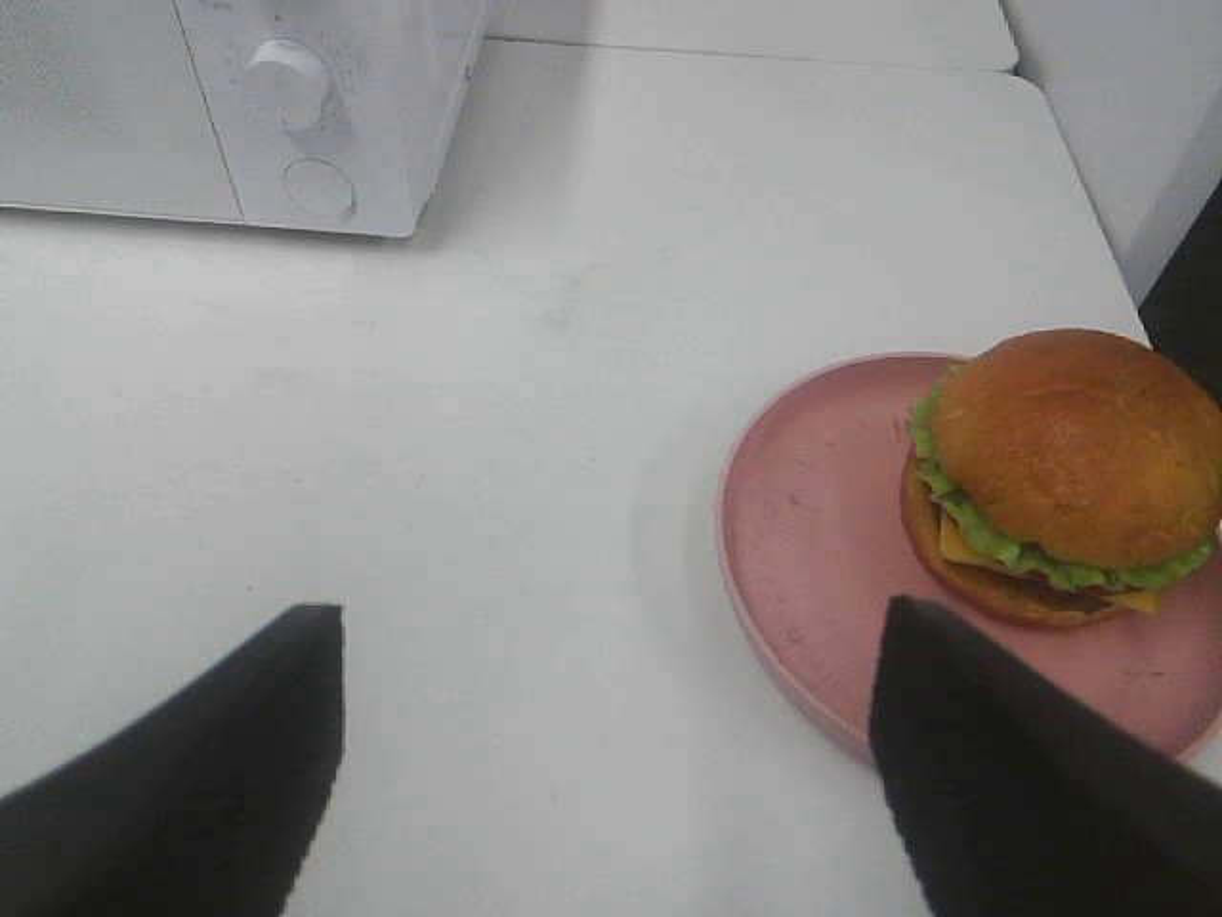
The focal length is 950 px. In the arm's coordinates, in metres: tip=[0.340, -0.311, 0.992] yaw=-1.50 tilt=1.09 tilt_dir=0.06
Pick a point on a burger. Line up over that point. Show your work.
Burger: at (1060, 480)
Spot straight below the gripper: below the picture
Gap right in the picture ≈ 0.165 m
Gap up in the picture ≈ 0.150 m
Picture right, in the arm's axes = (cos(yaw), sin(yaw)) = (cos(-1.50), sin(-1.50)) = (0.071, -0.997)
Picture up, in the arm's axes = (-sin(yaw), cos(yaw)) = (0.997, 0.071)
Move = gap right * picture right + gap up * picture up = 0.165 * (0.071, -0.997) + 0.150 * (0.997, 0.071) = (0.161, -0.154) m
Goal = tip + move = (0.340, -0.311) + (0.161, -0.154) = (0.501, -0.465) m
Length of the move = sqrt(0.161^2 + (-0.154)^2) = 0.223 m
Lined up to begin with (within 0.02 m)? 0.223 >= 0.02, so no
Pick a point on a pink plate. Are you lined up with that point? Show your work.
Pink plate: at (821, 518)
Spot straight below the gripper: below the picture
Gap right in the picture ≈ 0.104 m
Gap up in the picture ≈ 0.189 m
Picture right, in the arm's axes = (cos(yaw), sin(yaw)) = (cos(-1.50), sin(-1.50)) = (0.071, -0.997)
Picture up, in the arm's axes = (-sin(yaw), cos(yaw)) = (0.997, 0.071)
Move = gap right * picture right + gap up * picture up = 0.104 * (0.071, -0.997) + 0.189 * (0.997, 0.071) = (0.196, -0.090) m
Goal = tip + move = (0.340, -0.311) + (0.196, -0.090) = (0.536, -0.401) m
Length of the move = sqrt(0.196^2 + (-0.090)^2) = 0.216 m
Lined up (within 0.02 m)? 0.216 >= 0.02, so no
